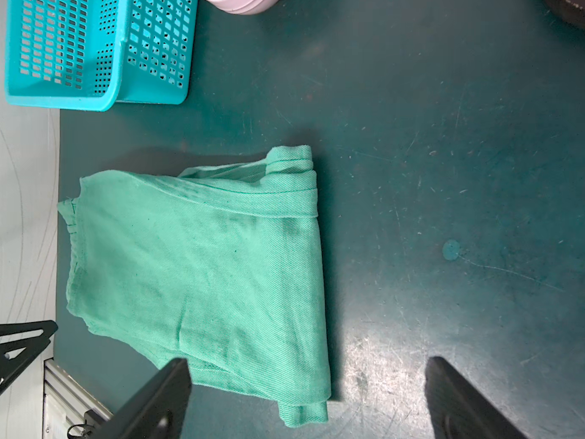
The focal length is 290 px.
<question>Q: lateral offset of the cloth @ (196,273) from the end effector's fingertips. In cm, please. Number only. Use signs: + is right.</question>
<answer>-12.2</answer>
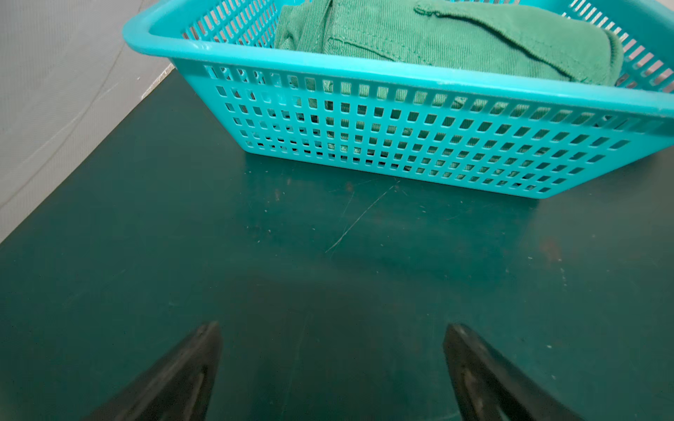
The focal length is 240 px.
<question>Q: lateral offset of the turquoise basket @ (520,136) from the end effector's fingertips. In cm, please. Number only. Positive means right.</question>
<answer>+10.9</answer>
